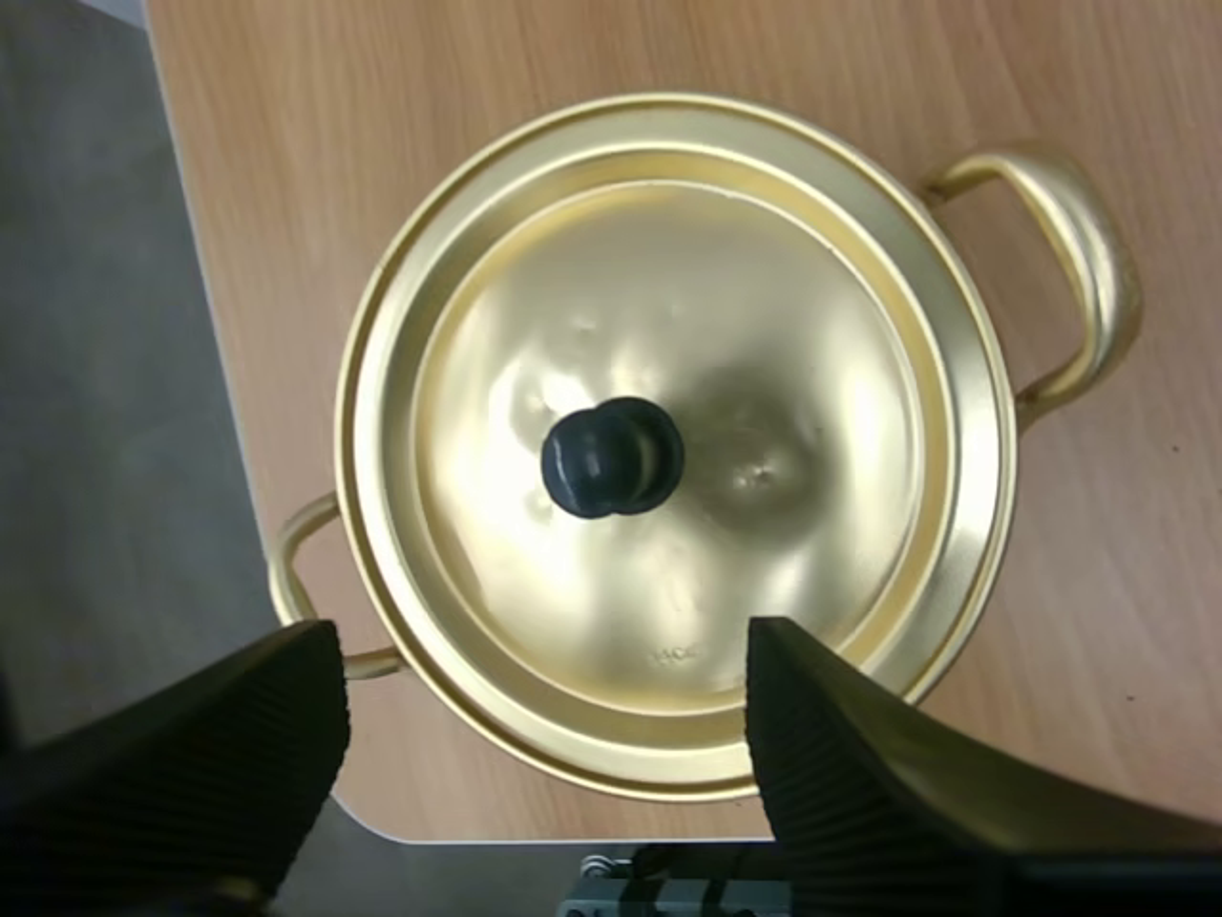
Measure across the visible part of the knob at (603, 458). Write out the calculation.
Actual size ≈ 3.3 cm
Edges: (542, 465), (684, 450)
Apparent size = √((684 - 542)² + (465 - 450)²) = 143 px
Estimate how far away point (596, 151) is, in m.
0.17
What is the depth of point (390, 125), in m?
0.28
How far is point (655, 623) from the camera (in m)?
0.18
